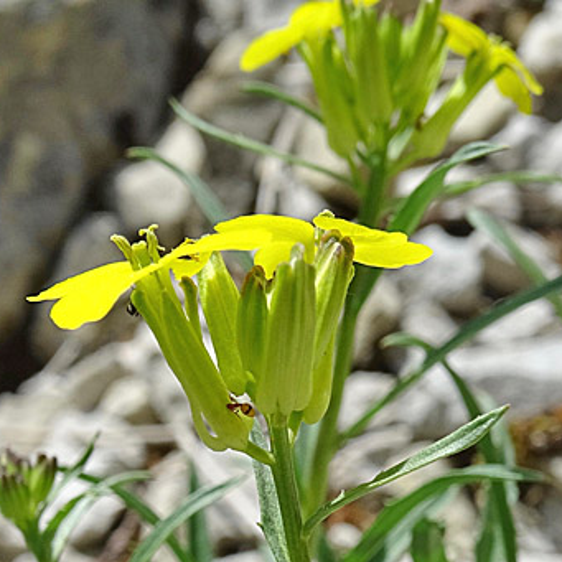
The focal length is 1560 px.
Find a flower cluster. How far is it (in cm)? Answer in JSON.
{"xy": [246, 318], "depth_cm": 12.7}
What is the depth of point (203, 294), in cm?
13.2
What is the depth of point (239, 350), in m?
0.129
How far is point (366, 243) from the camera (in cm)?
12.9
